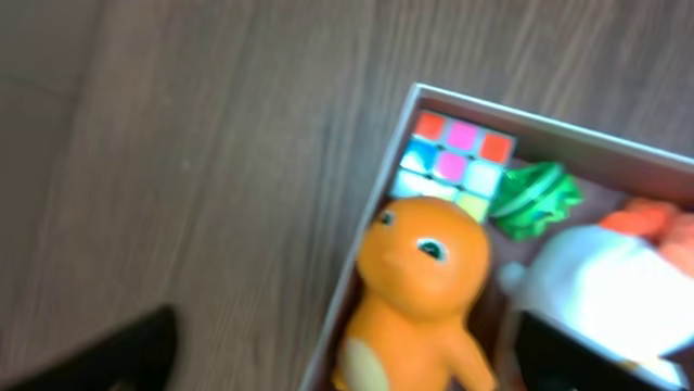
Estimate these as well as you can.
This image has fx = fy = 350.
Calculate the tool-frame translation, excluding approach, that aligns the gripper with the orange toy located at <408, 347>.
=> Right 3.1 cm and down 7.1 cm.
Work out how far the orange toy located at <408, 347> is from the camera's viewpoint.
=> 17.4 cm.
